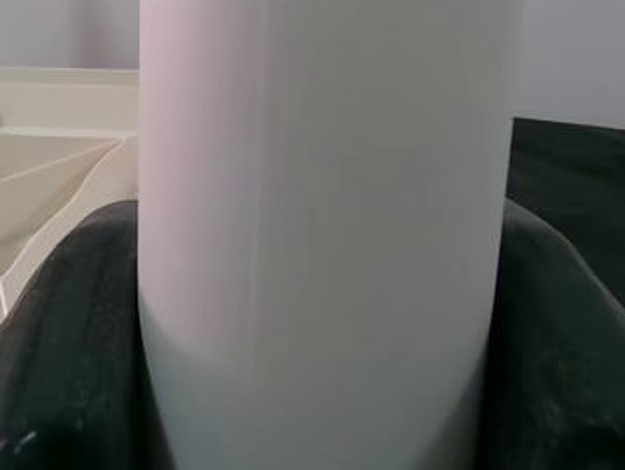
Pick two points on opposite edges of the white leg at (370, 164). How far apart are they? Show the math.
Real span: about 3.2 cm
Edge pixels: (141, 161), (504, 166)
Span in the image = sqrt((504 - 141)^2 + (166 - 161)^2) = 363 px
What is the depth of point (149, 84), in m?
0.06
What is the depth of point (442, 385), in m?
0.06
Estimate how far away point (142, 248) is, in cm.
6.6
